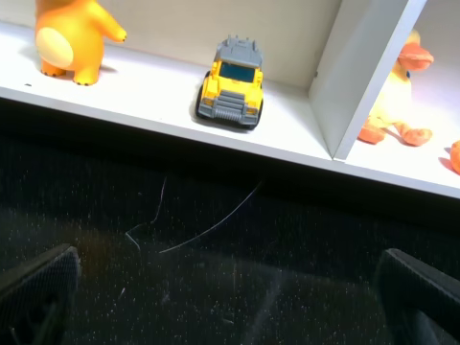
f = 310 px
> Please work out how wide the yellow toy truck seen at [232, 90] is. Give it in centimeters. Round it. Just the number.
5
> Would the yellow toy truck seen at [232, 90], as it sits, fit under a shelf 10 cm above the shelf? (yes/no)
Yes.
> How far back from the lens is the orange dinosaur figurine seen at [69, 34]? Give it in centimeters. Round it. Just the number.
29
